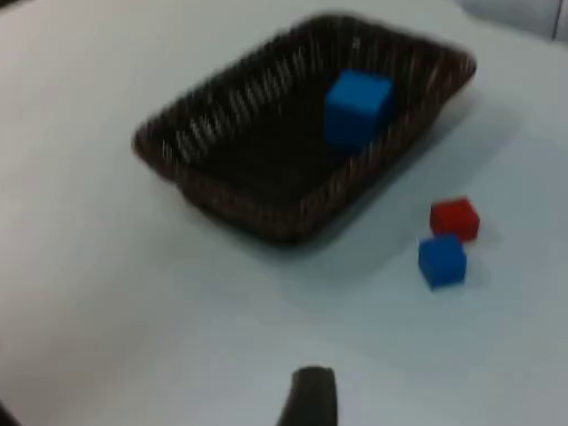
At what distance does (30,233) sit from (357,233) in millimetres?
289

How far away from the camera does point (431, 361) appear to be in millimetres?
474

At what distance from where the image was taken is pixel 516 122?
2.224 ft

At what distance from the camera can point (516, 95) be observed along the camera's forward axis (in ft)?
2.338

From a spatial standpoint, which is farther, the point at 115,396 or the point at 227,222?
the point at 227,222

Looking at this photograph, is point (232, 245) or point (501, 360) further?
point (232, 245)

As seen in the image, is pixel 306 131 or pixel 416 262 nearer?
pixel 416 262

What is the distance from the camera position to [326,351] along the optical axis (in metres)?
0.487

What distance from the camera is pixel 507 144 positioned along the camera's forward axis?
25.65 inches

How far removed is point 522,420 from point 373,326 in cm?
12.0

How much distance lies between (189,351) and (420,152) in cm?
30.0

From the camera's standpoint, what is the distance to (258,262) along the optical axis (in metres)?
0.560

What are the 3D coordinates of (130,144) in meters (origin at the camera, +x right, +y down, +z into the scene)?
(-0.157, -0.070, 0.698)

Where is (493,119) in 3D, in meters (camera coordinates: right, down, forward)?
(0.209, -0.093, 0.682)

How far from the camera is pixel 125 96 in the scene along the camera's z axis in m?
0.768

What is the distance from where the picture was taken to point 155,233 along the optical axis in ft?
1.954

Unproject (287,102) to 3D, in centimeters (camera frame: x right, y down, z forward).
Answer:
(0.3, -11.6, 71.0)

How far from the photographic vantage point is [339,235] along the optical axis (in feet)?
1.889

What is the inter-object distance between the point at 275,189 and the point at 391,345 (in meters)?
0.193

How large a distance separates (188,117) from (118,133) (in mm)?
122

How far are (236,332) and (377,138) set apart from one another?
202 millimetres

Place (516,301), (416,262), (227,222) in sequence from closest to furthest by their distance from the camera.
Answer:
(516,301) → (416,262) → (227,222)

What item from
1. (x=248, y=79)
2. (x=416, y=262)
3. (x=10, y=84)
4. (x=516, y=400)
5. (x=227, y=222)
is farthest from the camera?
(x=10, y=84)
